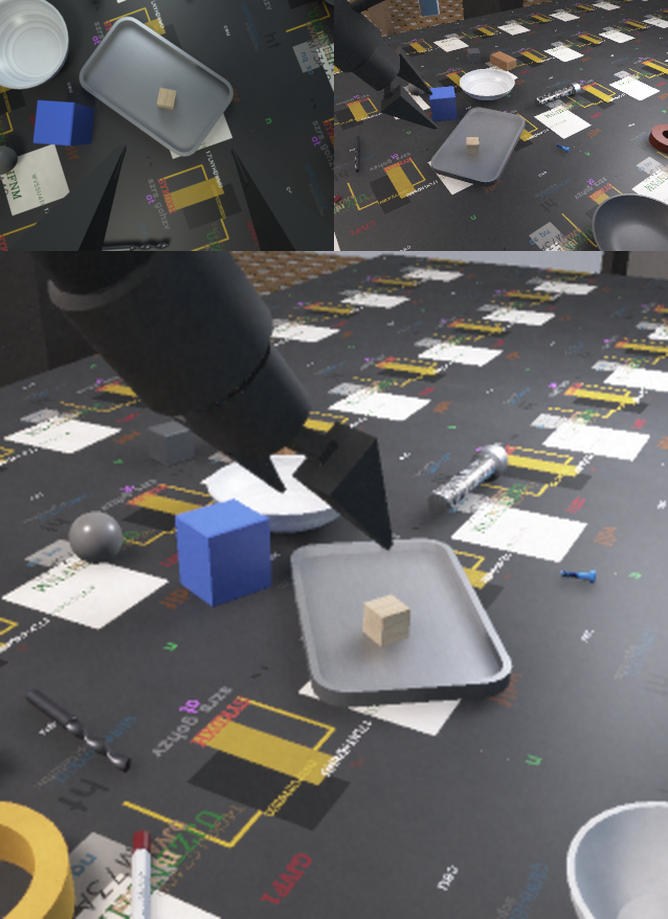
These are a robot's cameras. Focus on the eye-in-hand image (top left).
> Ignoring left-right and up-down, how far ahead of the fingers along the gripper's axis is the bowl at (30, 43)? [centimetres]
17.7 cm along the approach axis.
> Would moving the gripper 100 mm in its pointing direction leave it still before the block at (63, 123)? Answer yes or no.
No
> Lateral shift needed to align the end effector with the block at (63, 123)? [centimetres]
That's 13.1 cm to the left.
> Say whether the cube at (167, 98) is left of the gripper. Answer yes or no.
Yes
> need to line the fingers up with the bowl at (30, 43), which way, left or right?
Should be left.
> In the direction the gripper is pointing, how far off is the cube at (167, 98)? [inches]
That'd be 4.1 in.
